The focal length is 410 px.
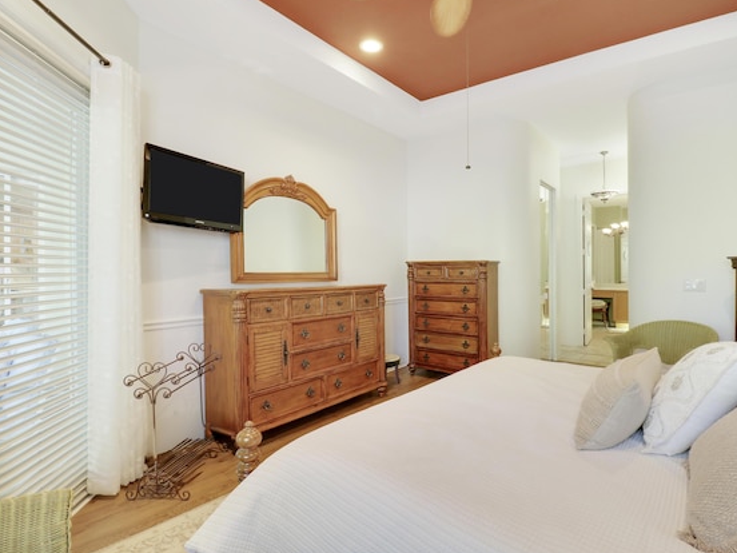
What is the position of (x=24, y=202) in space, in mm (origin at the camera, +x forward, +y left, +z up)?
(1840, 1486, 321)

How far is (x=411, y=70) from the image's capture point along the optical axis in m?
3.48

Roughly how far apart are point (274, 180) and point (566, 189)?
4.54 metres

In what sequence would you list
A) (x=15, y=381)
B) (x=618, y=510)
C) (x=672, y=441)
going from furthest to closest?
(x=15, y=381)
(x=672, y=441)
(x=618, y=510)

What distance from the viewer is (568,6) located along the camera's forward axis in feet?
8.51

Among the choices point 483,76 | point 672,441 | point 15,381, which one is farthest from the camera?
point 483,76

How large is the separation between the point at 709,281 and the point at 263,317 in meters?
3.42

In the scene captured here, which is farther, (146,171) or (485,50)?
(485,50)

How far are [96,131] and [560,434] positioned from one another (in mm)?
2485

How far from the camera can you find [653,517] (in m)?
0.88

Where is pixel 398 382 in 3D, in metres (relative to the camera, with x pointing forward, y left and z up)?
(4.12, -0.31, -1.08)

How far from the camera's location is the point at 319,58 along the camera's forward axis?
3.03 meters

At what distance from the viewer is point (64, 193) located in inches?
83.6

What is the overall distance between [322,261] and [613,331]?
617 cm

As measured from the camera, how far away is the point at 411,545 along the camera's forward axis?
0.92 meters

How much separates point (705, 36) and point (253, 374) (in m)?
3.84

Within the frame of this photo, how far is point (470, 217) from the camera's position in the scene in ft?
14.7

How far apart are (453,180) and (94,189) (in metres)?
3.44

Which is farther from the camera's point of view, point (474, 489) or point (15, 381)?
point (15, 381)

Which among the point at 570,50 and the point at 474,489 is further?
the point at 570,50

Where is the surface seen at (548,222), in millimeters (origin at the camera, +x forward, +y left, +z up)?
(5482, -2470, 740)

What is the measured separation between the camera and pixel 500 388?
5.97ft

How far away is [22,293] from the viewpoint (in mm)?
1772
